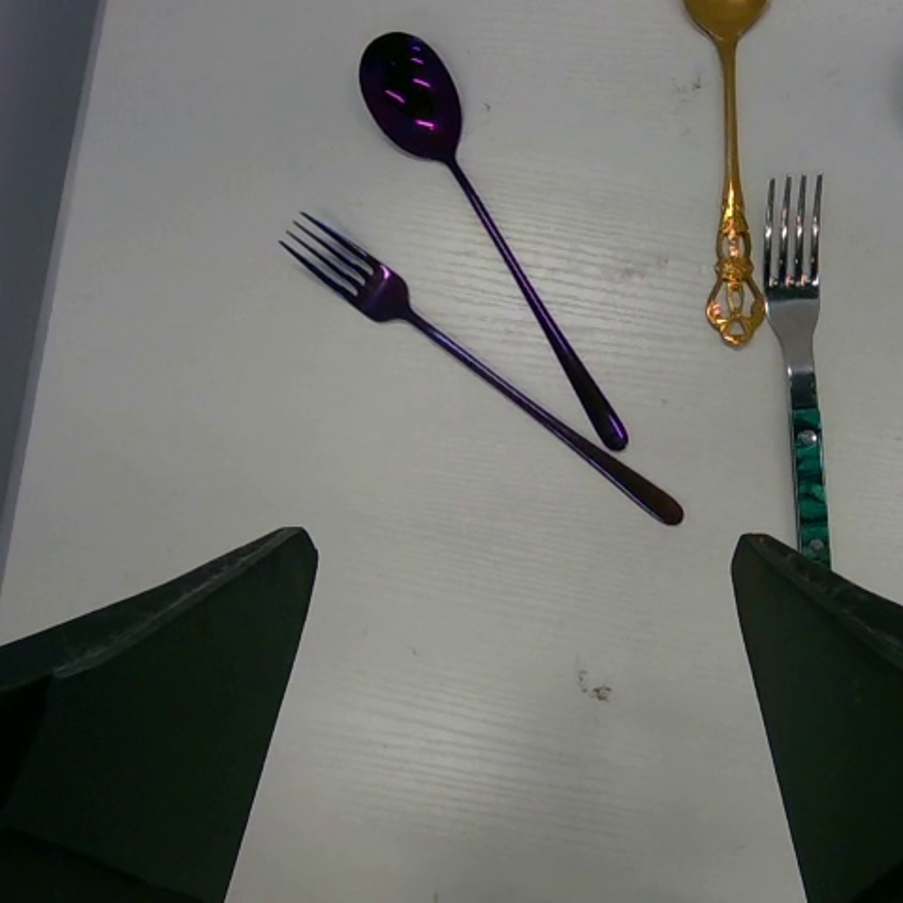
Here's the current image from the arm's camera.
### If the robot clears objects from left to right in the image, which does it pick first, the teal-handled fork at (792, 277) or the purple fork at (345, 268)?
the purple fork

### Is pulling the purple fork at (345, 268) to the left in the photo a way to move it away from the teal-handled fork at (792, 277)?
yes

